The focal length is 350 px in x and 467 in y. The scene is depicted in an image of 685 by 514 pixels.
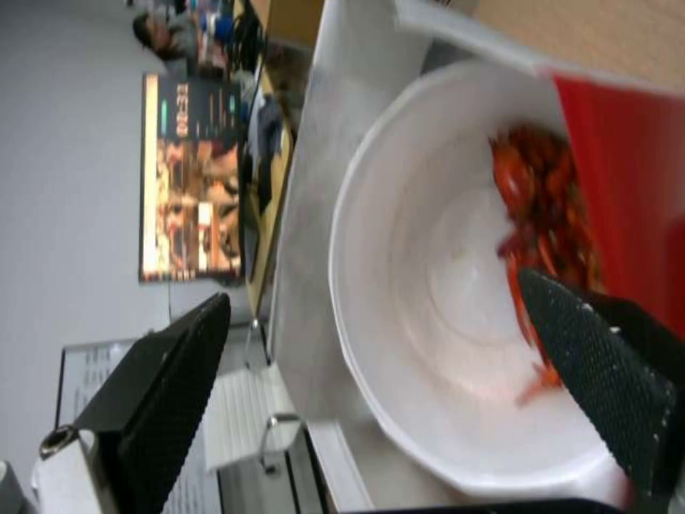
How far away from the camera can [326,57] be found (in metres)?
0.33

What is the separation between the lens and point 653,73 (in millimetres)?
357

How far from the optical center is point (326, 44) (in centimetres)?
32.6

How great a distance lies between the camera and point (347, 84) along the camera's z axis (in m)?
0.33

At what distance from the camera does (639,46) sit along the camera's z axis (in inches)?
14.41

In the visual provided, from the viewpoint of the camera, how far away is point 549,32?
0.45 meters

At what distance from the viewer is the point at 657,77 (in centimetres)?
35.3

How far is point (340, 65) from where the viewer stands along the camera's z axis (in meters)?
0.33
